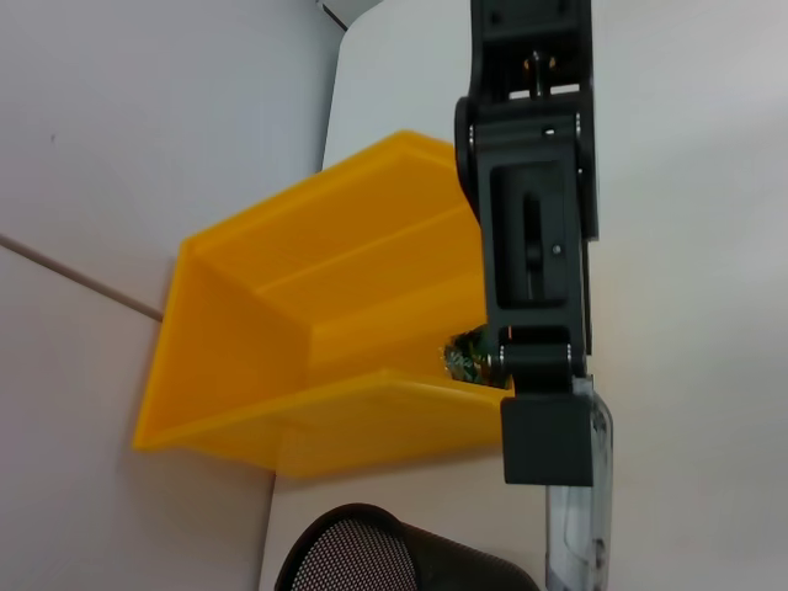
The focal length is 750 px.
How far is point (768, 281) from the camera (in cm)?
35.1
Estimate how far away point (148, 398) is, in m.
0.427
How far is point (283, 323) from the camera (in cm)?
52.1
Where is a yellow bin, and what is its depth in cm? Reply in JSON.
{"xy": [315, 307], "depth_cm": 51.9}
